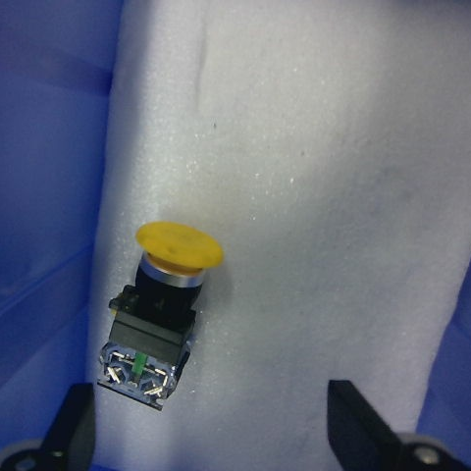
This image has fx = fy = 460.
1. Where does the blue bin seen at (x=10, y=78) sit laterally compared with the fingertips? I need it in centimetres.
left by 6.0
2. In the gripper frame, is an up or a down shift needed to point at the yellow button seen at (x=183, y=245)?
up
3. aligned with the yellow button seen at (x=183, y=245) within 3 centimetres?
Nope
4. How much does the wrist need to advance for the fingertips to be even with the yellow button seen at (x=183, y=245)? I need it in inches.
1.6
